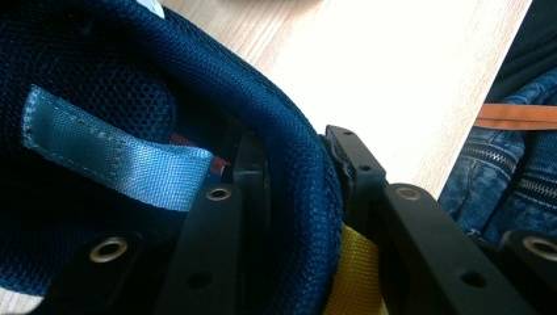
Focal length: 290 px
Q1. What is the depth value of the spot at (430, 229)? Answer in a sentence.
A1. The camera is separated from the spot at (430, 229) by 63mm.

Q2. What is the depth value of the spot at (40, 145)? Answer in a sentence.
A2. The camera is separated from the spot at (40, 145) by 100mm.

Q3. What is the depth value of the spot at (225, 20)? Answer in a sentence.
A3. The camera is separated from the spot at (225, 20) by 143mm.

